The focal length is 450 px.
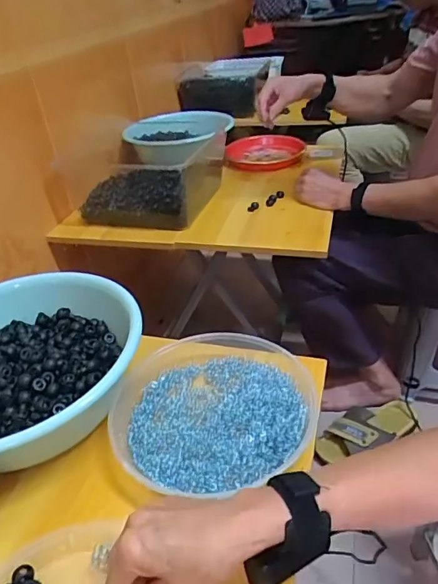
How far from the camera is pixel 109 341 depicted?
618mm

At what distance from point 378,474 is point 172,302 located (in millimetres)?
1044

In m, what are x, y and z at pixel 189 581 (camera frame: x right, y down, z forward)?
(-0.021, 0.204, 0.320)

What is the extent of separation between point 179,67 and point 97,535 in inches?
61.23

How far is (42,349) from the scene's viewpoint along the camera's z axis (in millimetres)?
570

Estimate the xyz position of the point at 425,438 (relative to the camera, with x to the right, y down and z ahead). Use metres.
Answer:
(0.163, 0.115, 0.357)

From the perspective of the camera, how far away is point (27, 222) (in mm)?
884

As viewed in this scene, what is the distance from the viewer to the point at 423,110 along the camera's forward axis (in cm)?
138.1

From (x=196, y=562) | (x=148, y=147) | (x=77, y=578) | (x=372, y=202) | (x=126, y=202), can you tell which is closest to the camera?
(x=196, y=562)

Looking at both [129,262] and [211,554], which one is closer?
[211,554]

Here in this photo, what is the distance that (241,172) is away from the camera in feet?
3.749

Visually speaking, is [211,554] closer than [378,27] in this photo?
Yes

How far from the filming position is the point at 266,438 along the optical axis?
19.11 inches

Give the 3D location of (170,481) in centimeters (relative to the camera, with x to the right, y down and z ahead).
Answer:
(-4.9, 19.0, 45.6)

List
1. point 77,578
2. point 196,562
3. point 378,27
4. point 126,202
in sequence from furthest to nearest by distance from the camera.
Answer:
point 378,27 → point 126,202 → point 77,578 → point 196,562

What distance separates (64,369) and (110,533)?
0.635ft

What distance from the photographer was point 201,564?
0.317 meters

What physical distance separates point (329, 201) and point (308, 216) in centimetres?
5.4

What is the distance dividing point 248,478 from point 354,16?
2.003 meters

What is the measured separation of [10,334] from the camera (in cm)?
60.2

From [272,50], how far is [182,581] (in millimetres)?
2048

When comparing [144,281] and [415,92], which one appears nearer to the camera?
[415,92]

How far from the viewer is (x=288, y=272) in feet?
3.157
